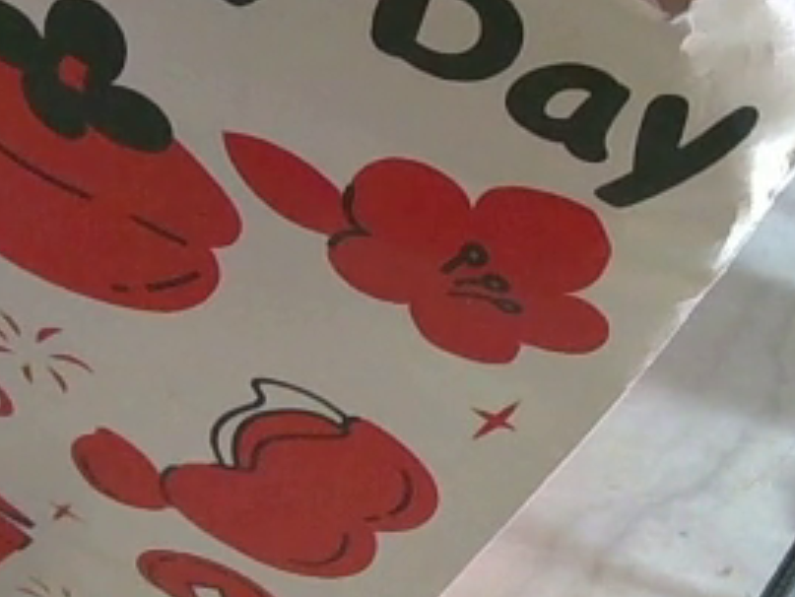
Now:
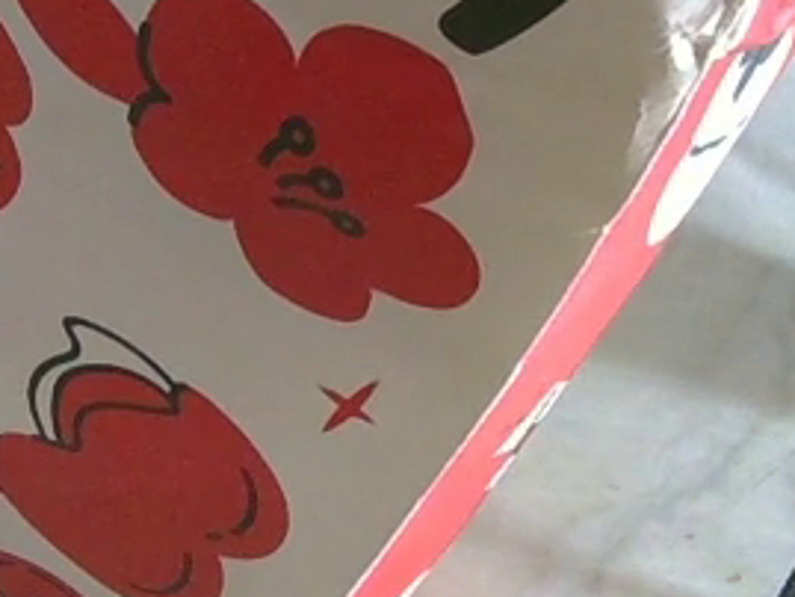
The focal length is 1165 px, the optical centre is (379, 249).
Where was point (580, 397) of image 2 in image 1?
hidden
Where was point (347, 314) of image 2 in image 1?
moved
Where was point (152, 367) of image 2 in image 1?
moved
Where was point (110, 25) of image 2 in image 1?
moved
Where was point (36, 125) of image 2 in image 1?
moved
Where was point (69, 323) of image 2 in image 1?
moved
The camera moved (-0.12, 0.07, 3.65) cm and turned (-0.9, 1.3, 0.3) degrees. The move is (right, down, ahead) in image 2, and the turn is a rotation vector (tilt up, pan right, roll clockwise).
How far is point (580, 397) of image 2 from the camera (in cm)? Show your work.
Match in image 1: hidden, so can't triangulate
Estimated depth ≈ 37.2 cm
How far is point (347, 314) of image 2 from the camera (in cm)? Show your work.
Match in image 1: it moved, so can't triangulate
Estimated depth ≈ 11.8 cm
